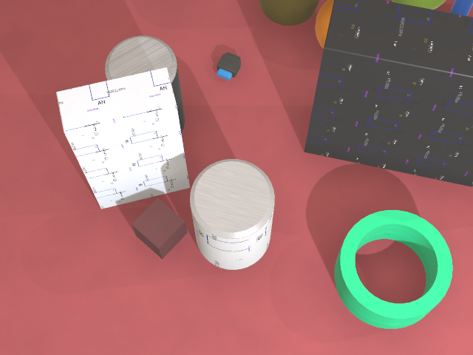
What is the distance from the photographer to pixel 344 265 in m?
0.719

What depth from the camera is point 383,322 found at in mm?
722

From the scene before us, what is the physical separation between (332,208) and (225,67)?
0.191m

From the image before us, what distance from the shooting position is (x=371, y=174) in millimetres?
805

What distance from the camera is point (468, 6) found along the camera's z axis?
2.789ft

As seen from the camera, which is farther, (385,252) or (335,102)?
(385,252)

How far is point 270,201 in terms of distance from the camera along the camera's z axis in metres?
0.678

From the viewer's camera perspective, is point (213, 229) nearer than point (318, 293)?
Yes

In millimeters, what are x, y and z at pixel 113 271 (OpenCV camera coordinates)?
(-121, 92, 767)

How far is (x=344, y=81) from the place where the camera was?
66.3 cm

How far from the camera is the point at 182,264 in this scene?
770 mm

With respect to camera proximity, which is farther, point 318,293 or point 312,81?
point 312,81

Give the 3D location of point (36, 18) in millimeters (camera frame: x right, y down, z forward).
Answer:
(-224, -178, 876)

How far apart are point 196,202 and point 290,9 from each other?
0.269 m

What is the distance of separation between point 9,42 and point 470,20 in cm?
49.8

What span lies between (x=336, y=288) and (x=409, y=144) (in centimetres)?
15.5

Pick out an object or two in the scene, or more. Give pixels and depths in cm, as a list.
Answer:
- plug (228, 66): 84.0 cm

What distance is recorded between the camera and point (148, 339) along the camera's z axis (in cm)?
74.3
